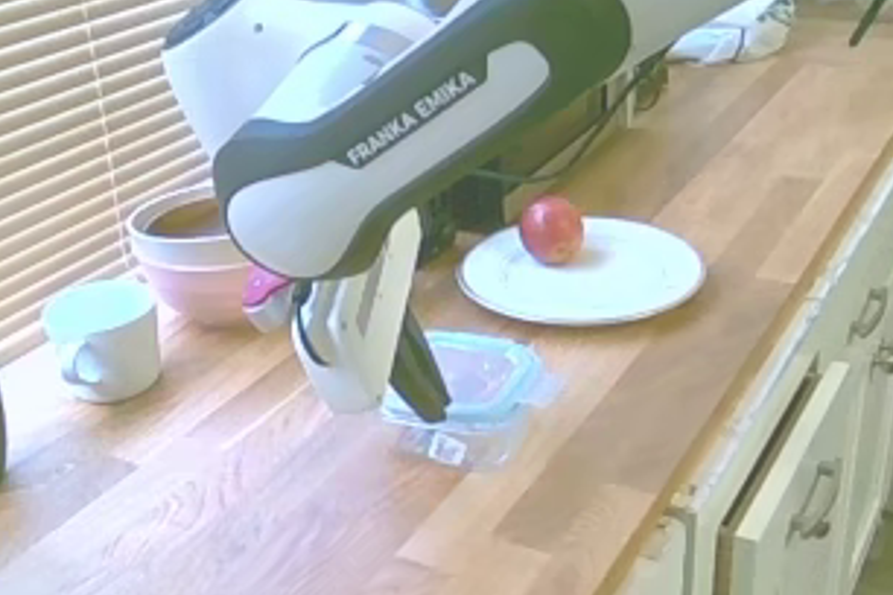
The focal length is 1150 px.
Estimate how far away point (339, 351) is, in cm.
71.3
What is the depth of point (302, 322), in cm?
70.2
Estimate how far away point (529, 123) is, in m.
0.513
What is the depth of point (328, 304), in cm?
71.6
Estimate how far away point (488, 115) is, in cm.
51.4
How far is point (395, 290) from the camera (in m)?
0.803
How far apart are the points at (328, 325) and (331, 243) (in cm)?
13.2
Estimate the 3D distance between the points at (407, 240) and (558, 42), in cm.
37.4
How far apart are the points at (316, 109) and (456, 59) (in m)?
0.111
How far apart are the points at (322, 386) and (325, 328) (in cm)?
4.4
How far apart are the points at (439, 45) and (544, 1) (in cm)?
5.3
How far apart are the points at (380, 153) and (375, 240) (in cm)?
5.8
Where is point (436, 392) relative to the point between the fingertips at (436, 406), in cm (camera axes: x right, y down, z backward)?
0.0, -1.3, 2.3
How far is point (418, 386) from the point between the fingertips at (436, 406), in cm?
3.7
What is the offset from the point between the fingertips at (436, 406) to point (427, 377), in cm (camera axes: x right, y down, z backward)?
-0.7, -2.4, 3.2
